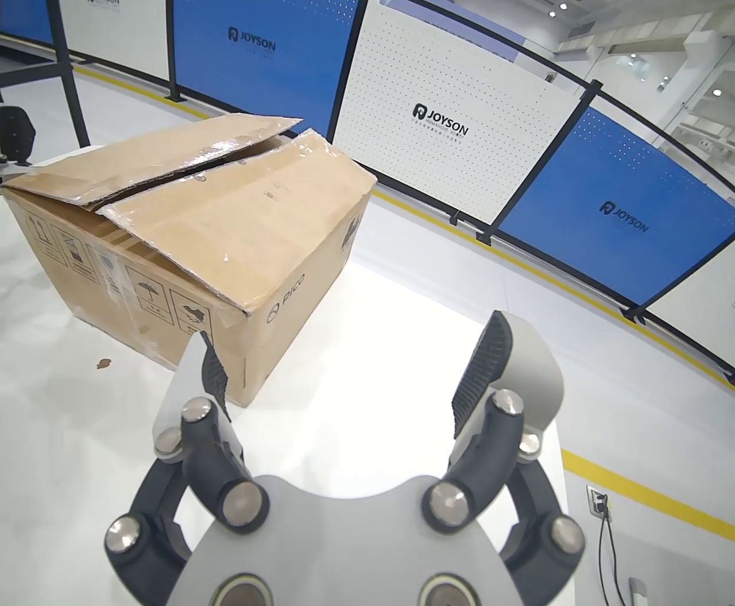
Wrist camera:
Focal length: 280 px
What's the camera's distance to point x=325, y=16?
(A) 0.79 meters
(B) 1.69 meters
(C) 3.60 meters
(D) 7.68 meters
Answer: B
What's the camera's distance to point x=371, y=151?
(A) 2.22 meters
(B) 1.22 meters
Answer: A
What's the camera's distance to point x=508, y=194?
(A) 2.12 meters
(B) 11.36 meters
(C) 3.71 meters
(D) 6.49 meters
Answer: A
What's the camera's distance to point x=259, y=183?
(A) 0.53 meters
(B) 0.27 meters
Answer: B
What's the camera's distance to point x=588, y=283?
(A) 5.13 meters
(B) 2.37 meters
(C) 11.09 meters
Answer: B
